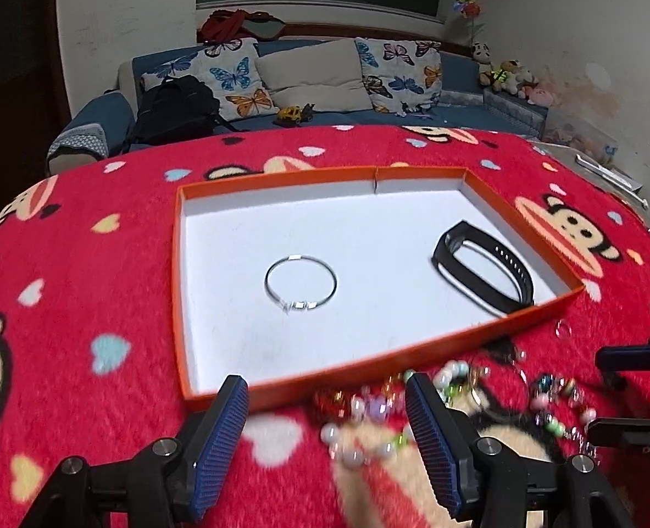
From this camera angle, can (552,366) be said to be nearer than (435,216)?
Yes

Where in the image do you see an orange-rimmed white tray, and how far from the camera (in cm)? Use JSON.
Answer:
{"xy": [252, 348], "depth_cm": 19.1}

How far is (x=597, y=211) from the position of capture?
39.0 cm

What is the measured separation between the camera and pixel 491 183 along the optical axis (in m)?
0.394

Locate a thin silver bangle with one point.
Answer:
[301,285]

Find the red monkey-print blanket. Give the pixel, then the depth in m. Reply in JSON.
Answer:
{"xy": [51, 295], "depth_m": 0.209}

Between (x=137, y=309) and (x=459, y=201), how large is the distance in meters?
0.323

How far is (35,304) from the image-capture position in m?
0.200

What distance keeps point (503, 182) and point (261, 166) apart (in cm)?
31.2

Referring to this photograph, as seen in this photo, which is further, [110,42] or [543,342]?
[110,42]

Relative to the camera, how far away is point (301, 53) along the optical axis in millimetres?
1522

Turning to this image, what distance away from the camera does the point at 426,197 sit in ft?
1.116

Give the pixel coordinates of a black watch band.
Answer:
(484, 267)

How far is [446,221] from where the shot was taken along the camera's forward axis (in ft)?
1.017

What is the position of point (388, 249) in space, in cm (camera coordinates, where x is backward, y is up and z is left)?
(-26.8, 1.2, -5.1)

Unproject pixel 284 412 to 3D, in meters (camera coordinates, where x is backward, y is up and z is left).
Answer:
(-0.164, -0.078, 0.021)

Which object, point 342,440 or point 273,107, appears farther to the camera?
point 273,107

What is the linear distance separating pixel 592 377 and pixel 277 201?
12.04 inches

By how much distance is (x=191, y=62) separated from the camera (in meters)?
1.345

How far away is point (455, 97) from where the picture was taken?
1988mm

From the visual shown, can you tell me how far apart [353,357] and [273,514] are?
0.100 meters
